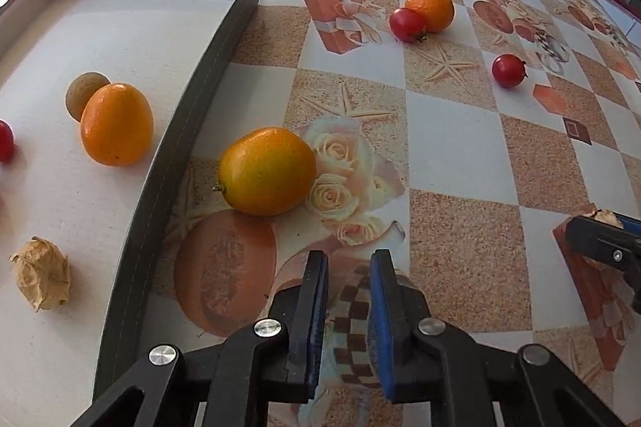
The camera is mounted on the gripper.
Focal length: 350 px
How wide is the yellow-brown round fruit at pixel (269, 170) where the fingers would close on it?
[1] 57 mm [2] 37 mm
[2]
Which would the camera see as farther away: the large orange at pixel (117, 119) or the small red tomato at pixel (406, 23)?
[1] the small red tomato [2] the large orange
[1]
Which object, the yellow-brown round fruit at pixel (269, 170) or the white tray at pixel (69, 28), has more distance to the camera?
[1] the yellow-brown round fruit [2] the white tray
[2]
